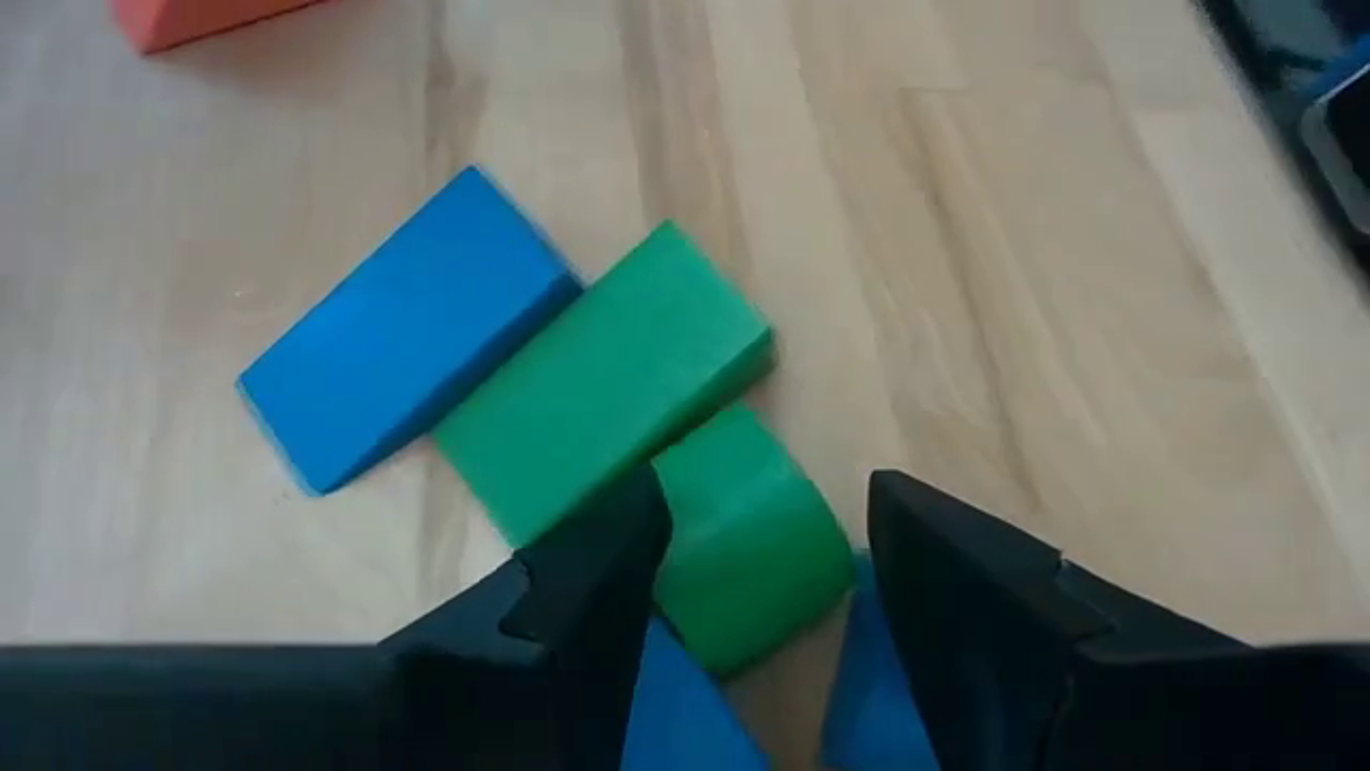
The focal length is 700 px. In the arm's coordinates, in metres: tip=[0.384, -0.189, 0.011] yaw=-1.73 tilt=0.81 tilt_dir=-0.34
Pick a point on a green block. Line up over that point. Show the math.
Green block: pixel (653, 350)
Spot straight below the gripper: (754, 514)
Offset right in the picture ~ -0.017 m
Offset up in the picture ~ 0.028 m
Picture right, in the arm's axes = (cos(yaw), sin(yaw)) = (cos(-1.73), sin(-1.73)) = (-0.159, -0.987)
Picture up, in the arm's axes = (-sin(yaw), cos(yaw)) = (0.987, -0.159)
Move = offset right * picture right + offset up * picture up = -0.017 * (-0.159, -0.987) + 0.028 * (0.987, -0.159) = (0.030, 0.012) m
Goal = tip + move = (0.384, -0.189) + (0.030, 0.012) = (0.414, -0.177) m
Distance to move = sqrt(0.030**2 + 0.012**2) = 0.032 m
Lined up before the move (within 0.02 m)? 0.032 >= 0.02, so no
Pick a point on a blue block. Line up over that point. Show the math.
Blue block: pixel (463, 285)
Spot straight below the gripper: (754, 514)
Offset right in the picture ~ -0.049 m
Offset up in the picture ~ 0.037 m
Picture right, in the arm's axes = (cos(yaw), sin(yaw)) = (cos(-1.73), sin(-1.73)) = (-0.159, -0.987)
Picture up, in the arm's axes = (-sin(yaw), cos(yaw)) = (0.987, -0.159)
Move = offset right * picture right + offset up * picture up = -0.049 * (-0.159, -0.987) + 0.037 * (0.987, -0.159) = (0.044, 0.042) m
Goal = tip + move = (0.384, -0.189) + (0.044, 0.042) = (0.428, -0.147) m
Distance to move = sqrt(0.044**2 + 0.042**2) = 0.061 m
Lined up before the move (within 0.02 m)? 0.061 >= 0.02, so no
